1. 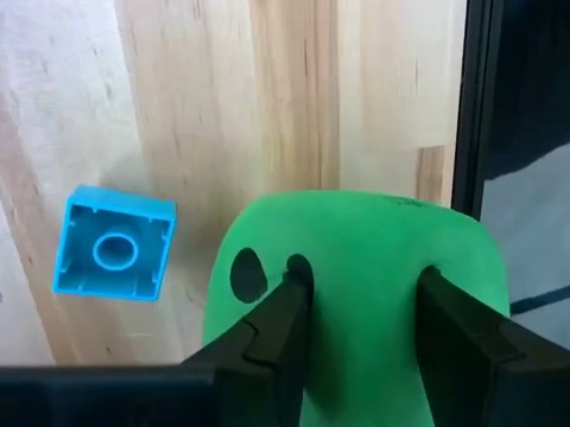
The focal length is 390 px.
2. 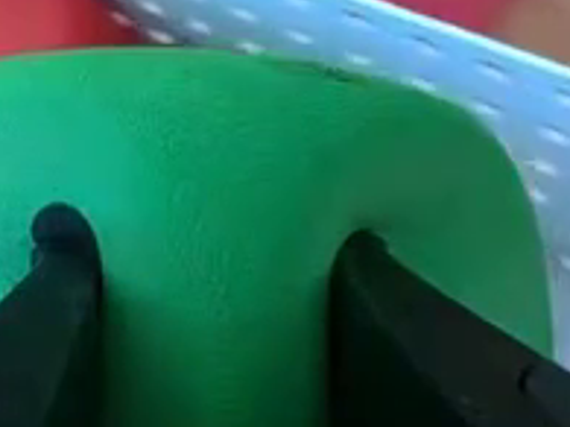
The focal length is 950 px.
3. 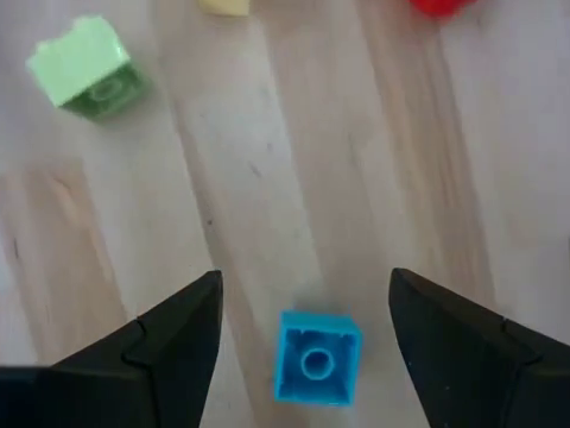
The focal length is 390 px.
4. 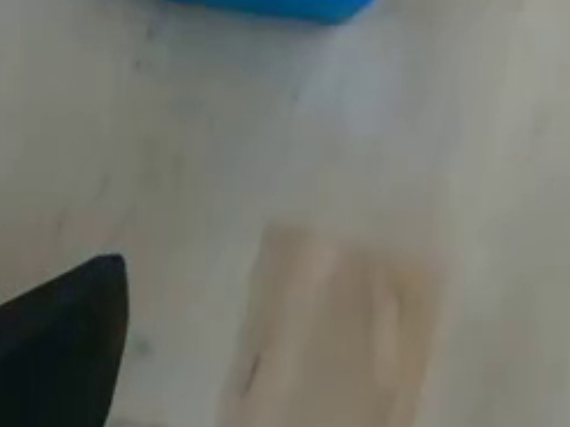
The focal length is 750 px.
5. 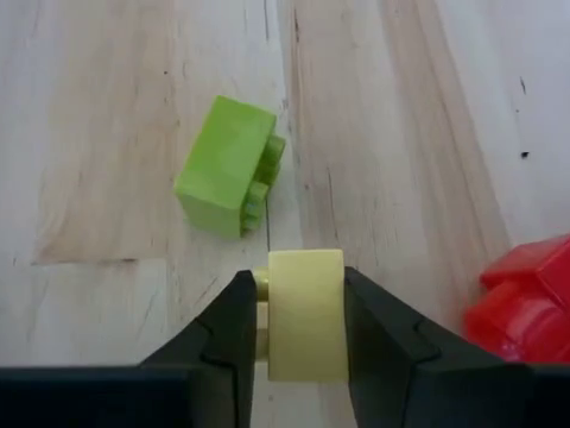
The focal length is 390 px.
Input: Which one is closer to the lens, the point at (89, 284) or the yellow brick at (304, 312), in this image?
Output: the yellow brick at (304, 312)
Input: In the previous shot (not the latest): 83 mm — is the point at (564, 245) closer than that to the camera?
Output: no
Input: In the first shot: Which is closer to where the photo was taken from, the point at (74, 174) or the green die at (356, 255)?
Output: the green die at (356, 255)
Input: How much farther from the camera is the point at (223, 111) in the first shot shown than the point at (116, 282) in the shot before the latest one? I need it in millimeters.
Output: 42 mm
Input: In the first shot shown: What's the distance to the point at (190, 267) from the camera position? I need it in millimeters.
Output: roughly 163 mm
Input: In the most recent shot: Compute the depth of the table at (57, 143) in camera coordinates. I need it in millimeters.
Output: roughly 126 mm
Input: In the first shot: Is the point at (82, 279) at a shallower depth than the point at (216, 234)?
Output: yes
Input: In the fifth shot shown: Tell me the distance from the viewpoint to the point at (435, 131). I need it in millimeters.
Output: roughly 143 mm
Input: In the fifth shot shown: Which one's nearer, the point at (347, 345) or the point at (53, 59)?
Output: the point at (347, 345)
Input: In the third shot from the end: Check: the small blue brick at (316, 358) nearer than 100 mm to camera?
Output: no
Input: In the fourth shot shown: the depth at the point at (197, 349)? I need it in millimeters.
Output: roughly 165 mm
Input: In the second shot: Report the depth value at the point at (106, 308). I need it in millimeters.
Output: roughly 95 mm
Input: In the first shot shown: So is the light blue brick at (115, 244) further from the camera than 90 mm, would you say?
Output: yes
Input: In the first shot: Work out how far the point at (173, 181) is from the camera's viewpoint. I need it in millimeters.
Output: roughly 151 mm
